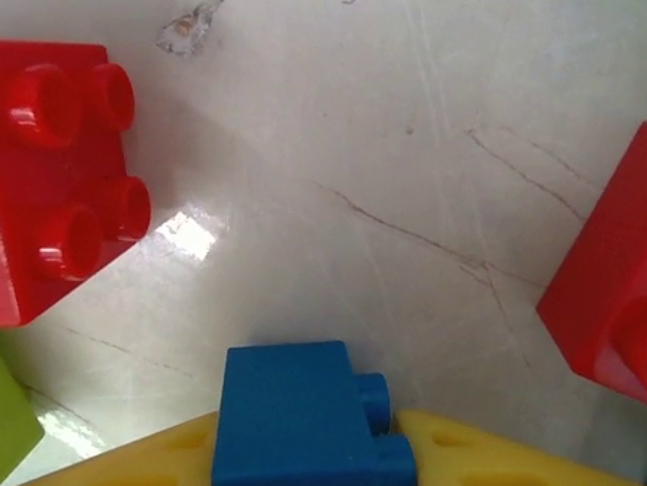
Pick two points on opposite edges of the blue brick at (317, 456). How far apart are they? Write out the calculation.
Actual span ~ 2.5 cm
Endpoints: (214, 456), (412, 456)
Span in pixels = 412 - 214 = 198 px
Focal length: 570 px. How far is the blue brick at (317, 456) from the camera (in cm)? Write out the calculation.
Depth = focal length * actual span / span in pixels = 570 * 2.5 / 198 = 7.2 cm
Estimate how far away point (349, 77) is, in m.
0.08
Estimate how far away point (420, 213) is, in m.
0.09
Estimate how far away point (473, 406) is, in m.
0.09
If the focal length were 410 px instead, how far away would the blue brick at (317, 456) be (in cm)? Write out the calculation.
Depth = focal length * actual span / span in pixels = 410 * 2.5 / 198 = 5.2 cm
